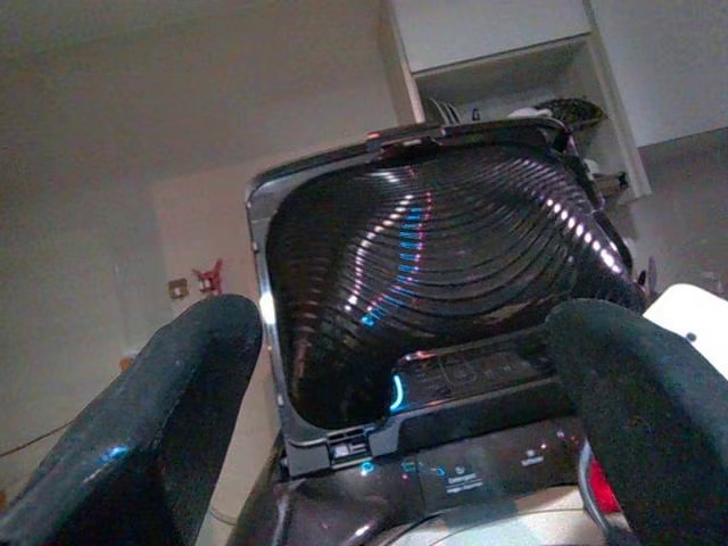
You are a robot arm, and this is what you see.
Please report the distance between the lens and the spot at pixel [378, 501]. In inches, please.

It's about 19.0 in away.

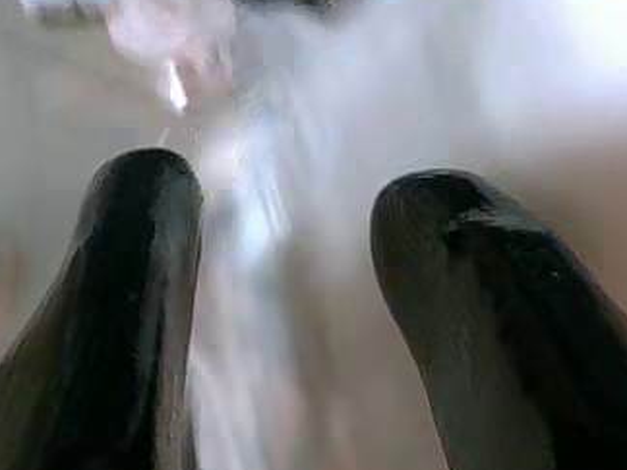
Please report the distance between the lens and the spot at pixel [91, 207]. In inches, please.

It's about 3.4 in away.

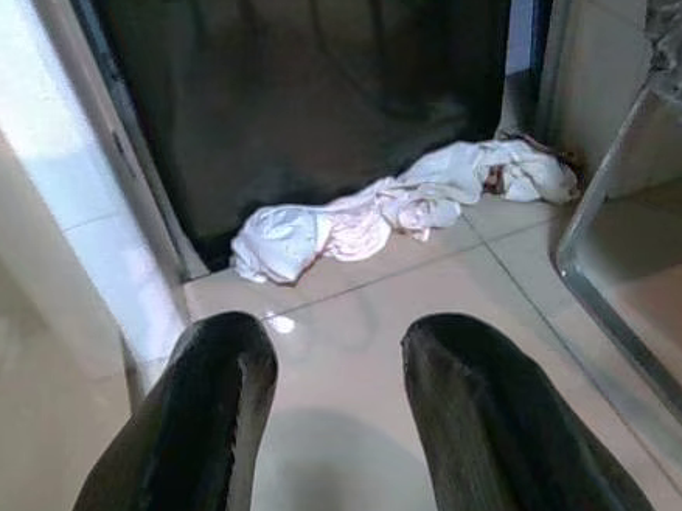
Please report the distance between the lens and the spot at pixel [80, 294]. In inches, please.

It's about 28.5 in away.

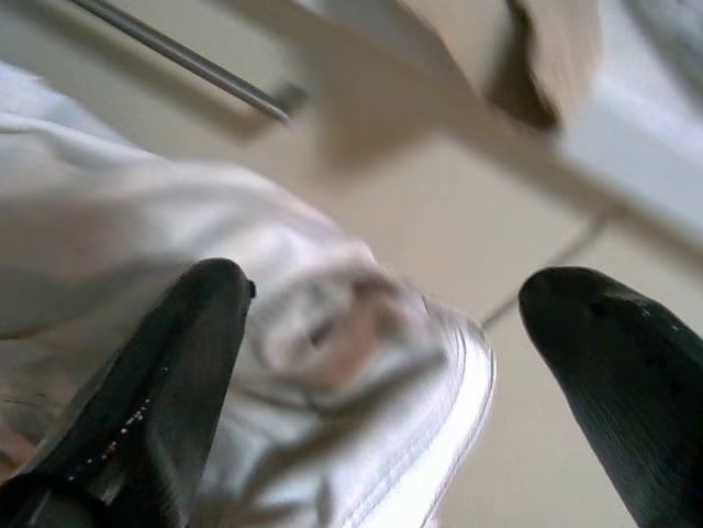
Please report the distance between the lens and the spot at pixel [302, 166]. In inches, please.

It's about 10.8 in away.

